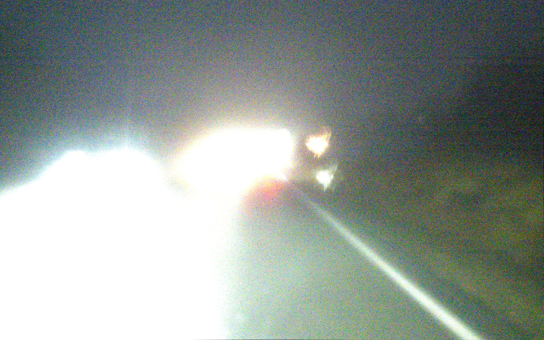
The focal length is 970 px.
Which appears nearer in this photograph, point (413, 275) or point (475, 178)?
point (413, 275)

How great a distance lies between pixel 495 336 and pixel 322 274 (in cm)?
443

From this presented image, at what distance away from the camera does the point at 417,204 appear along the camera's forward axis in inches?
1264

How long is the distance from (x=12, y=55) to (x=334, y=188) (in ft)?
50.4

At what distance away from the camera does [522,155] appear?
2650 cm

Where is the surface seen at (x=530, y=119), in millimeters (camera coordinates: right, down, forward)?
(7511, -1354, 27997)

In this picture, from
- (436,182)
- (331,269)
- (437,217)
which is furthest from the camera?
(436,182)

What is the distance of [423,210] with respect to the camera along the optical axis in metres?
29.3

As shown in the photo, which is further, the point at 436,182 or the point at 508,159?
the point at 436,182

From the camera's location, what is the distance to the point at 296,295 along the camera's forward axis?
1073cm

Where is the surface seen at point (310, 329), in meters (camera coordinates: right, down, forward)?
(0.35, 1.41, 8.42)

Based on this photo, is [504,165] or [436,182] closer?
[504,165]

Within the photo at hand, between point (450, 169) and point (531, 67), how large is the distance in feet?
42.4

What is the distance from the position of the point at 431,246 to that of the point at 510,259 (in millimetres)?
1360

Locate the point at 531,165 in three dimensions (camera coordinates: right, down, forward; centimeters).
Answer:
(712, -3, 2646)

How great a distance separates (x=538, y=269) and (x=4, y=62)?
3240 centimetres

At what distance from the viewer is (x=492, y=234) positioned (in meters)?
20.7

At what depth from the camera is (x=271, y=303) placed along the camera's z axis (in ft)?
33.0

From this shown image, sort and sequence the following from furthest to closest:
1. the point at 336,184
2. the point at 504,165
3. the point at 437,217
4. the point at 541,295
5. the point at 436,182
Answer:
1. the point at 336,184
2. the point at 436,182
3. the point at 504,165
4. the point at 437,217
5. the point at 541,295

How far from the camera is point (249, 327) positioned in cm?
851

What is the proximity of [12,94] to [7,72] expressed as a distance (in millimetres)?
1103

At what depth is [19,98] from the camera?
4287cm

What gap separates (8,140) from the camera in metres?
40.8
